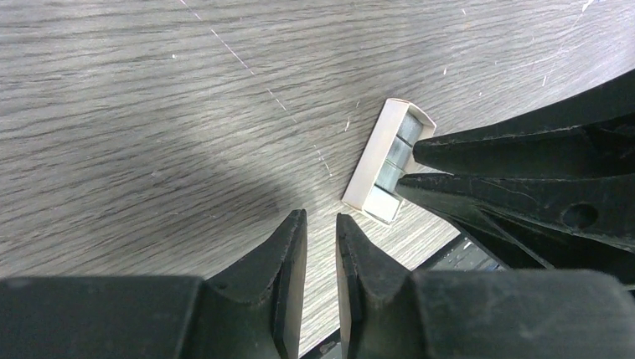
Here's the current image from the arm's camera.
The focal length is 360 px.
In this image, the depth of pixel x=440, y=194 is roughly 14.5 cm.
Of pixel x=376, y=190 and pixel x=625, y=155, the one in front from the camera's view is pixel x=625, y=155.
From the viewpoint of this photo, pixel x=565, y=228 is 10.4 cm away.
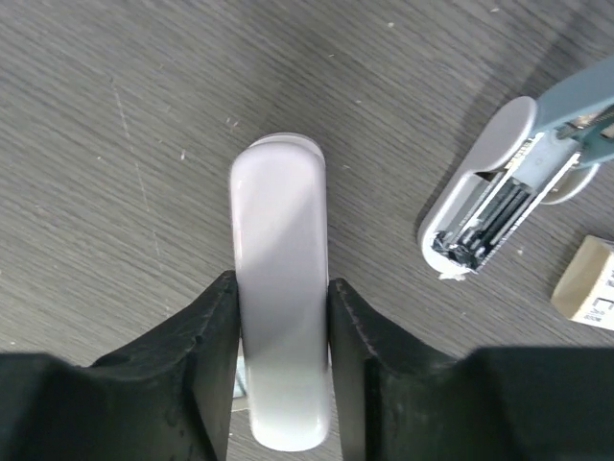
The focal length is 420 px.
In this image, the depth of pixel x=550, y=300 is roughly 17.3 cm.
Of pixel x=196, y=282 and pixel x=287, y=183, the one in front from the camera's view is pixel x=287, y=183.
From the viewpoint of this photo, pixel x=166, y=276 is 17.4 cm away.
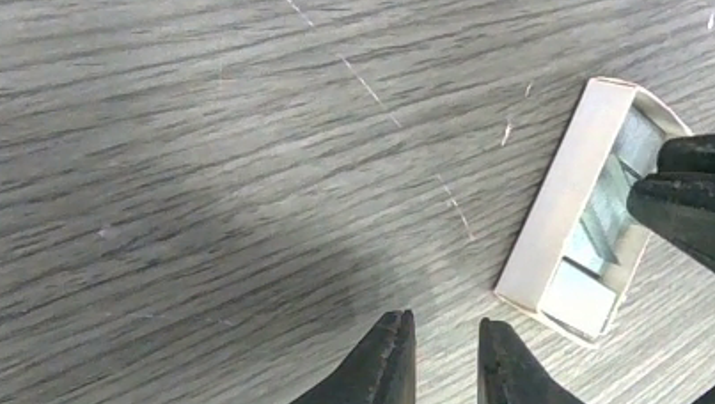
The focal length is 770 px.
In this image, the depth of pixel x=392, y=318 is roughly 14.5 cm.
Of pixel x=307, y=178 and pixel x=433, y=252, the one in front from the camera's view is pixel x=307, y=178.
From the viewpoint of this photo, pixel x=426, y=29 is 14.3 cm away.
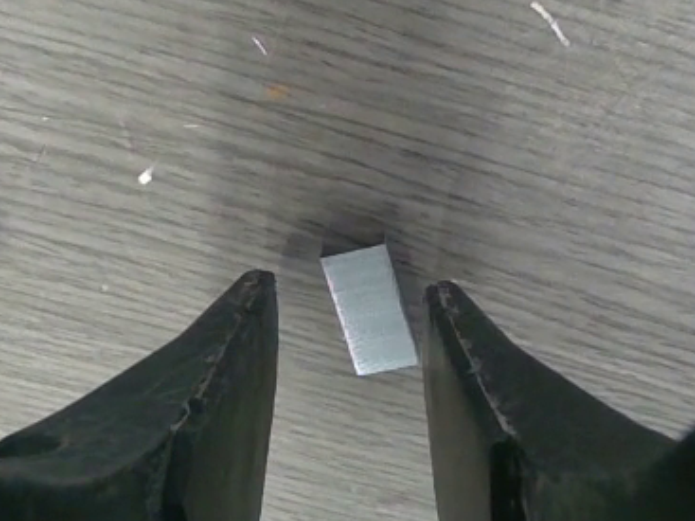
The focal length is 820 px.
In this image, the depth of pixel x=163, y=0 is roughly 13.5 cm.
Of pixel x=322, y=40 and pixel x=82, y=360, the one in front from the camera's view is pixel x=322, y=40.
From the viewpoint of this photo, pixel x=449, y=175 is 14.6 cm away.
